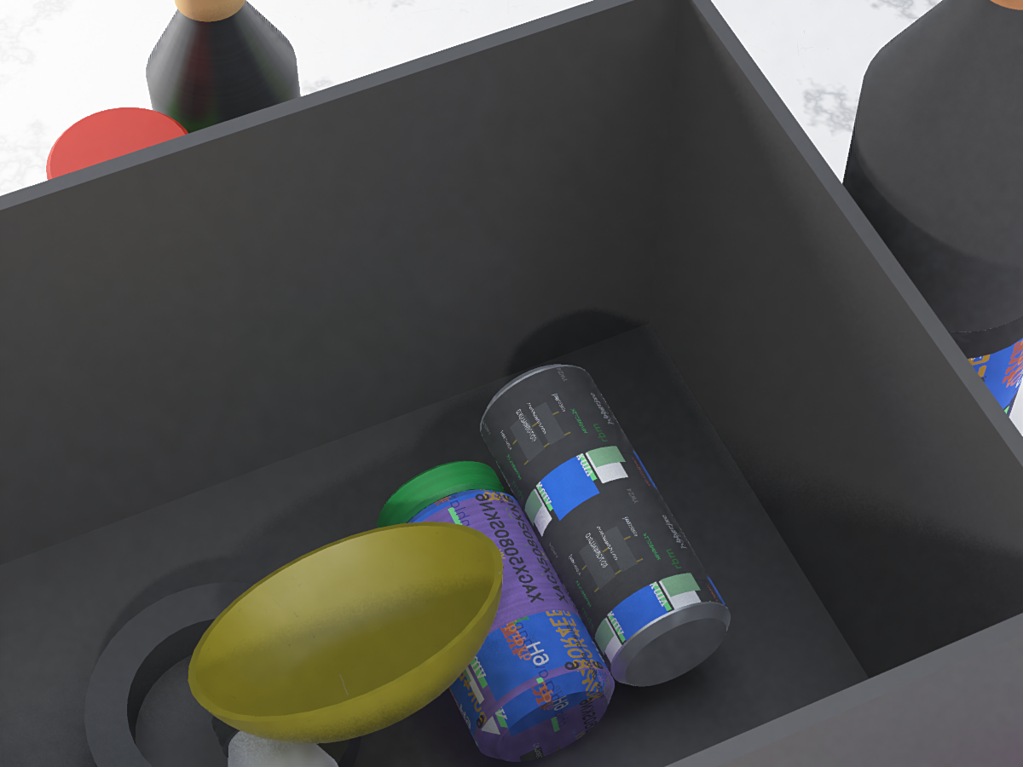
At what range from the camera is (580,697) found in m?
0.84

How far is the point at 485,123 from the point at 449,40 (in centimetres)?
28.3

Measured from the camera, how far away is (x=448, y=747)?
34.51 inches

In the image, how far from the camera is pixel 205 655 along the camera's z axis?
0.82 meters

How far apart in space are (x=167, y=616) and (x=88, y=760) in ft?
0.22

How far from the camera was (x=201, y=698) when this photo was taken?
2.580ft

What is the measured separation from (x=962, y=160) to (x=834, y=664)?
25.1 centimetres

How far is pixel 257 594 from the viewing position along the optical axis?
0.85 m

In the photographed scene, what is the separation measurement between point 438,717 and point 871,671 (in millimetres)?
180

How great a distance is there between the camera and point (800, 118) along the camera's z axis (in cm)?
107.9

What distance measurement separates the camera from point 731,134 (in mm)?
828

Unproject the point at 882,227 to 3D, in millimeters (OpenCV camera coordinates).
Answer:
(135, -57, 784)

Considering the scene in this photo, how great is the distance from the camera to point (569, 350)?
990 millimetres

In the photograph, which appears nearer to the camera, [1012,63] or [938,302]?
[1012,63]

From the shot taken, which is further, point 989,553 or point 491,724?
point 491,724

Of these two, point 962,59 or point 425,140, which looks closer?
point 962,59

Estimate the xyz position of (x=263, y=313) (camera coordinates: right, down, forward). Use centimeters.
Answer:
(-10.0, -2.8, 86.9)
